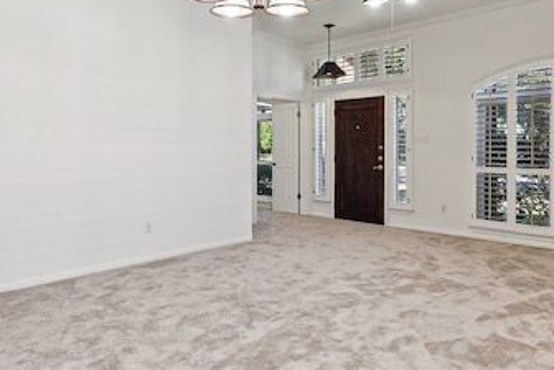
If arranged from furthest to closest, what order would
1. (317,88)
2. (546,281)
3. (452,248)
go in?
(317,88), (452,248), (546,281)

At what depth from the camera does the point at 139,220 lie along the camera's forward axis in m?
4.78

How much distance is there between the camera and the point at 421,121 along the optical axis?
277 inches

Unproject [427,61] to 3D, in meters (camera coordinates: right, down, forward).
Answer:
(2.19, -1.83, 6.89)

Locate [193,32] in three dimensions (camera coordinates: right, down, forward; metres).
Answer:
(-0.98, -1.78, 5.18)

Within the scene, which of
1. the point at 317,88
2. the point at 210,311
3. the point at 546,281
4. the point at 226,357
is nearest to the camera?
the point at 226,357

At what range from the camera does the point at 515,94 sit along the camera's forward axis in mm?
6158

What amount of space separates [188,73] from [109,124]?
1190 mm

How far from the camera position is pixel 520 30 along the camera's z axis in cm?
604

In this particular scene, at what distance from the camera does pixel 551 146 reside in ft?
19.4

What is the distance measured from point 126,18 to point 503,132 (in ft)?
16.2

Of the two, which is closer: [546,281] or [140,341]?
[140,341]

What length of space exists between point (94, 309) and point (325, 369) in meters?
1.81

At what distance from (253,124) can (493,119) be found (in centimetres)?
320

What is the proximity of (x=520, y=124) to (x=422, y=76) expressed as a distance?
1498 mm

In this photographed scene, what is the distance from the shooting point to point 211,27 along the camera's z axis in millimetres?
5360

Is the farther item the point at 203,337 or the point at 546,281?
the point at 546,281

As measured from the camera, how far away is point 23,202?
3854 mm

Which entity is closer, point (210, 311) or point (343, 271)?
point (210, 311)

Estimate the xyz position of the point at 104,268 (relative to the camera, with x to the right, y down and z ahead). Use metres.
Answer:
(-1.70, 0.80, 4.47)

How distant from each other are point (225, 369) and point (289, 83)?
246 inches

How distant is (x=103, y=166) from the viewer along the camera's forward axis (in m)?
4.42

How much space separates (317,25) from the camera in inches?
275
